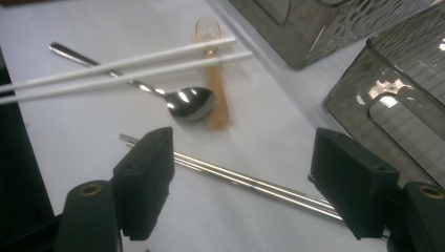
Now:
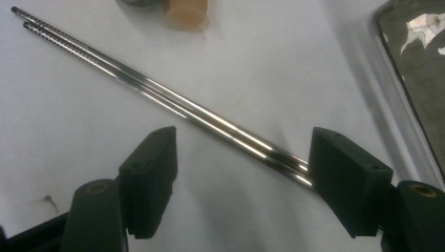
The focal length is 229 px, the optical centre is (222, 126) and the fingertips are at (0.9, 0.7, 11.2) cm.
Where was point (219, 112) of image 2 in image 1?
[243, 173]
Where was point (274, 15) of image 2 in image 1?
[266, 112]
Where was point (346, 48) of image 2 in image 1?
[313, 123]
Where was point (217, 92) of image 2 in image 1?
[244, 163]
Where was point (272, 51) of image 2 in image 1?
[270, 133]
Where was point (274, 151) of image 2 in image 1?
[286, 192]
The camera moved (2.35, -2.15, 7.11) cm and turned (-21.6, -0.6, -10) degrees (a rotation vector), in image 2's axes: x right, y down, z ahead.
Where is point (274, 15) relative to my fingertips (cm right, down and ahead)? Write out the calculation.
In image 1: (266, 112)
Lens distortion: small, but the shift is too small to rely on once the turn is undone
Depth by eye ≈ 12.6 cm
Right of the camera = (x - centre x) × depth / focal length = (274 - 222) × 12.6 / 229 = 2.9 cm
Down from the camera = (y - centre y) × depth / focal length = (15 - 126) × 12.6 / 229 = -6.1 cm
Offset = (right, down, depth) - fingertips = (2.9, -6.1, 12.6) - (0.9, 0.7, 11.2) = (2.0, -6.8, 1.4) cm
If I closed now, would that point be between the fingertips? no
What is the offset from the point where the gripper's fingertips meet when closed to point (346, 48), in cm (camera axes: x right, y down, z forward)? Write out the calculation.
In image 1: (313, 123)
Lens distortion: small
Corrected for the turn = (313, 123) rotated by (21.6, 0.6, 10) degrees = (329, 50)
Disparity in x = 329 - 346 = -17 px
Pixels from centre = 329 - 222 = 107 px
Depth = (focal length × move right - pixels from centre × move ahead) / disparity = (229 × 2.35 - 107 × 7.11) / (-17) = (538.15 - 760.77) / (-17) = -222.62 / (-17) = 13.1 cm
Right of the camera = (x - centre x) × depth / focal length = (346 - 222) × 13.1 / 229 = 7.1 cm
Down from the camera = (y - centre y) × depth / focal length = (48 - 126) × 13.1 / 229 = -4.5 cm
Offset = (right, down, depth) - fingertips = (7.1, -4.5, 13.1) - (0.9, 0.7, 11.2) = (6.2, -5.2, 1.9) cm
If I closed now, would that point be between the fingertips? no
